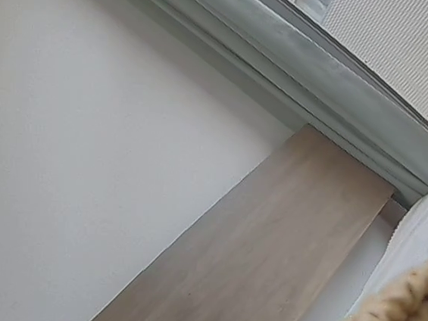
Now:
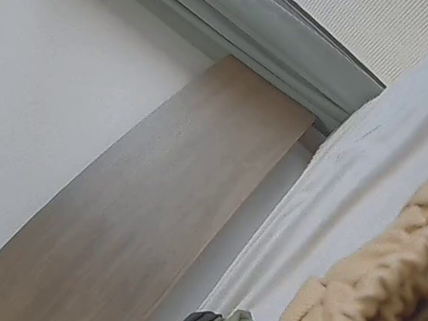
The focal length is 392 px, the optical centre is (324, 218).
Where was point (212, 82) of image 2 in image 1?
[293, 153]
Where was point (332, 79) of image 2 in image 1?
[413, 151]
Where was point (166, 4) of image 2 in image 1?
[243, 72]
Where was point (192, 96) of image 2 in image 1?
[274, 168]
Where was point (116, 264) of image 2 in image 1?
out of view
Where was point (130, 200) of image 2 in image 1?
[216, 279]
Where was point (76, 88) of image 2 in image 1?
[156, 158]
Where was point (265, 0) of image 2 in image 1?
[347, 72]
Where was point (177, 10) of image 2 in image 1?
[255, 78]
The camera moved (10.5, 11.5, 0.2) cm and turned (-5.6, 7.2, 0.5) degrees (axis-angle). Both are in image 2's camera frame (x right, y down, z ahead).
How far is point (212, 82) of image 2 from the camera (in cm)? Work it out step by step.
Match in image 1: (293, 153)
Lens distortion: too large to triangulate
Depth ≈ 123.2 cm
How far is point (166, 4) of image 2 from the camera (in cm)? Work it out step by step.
Match in image 1: (243, 72)
Lens distortion: too large to triangulate
Depth ≈ 121.8 cm
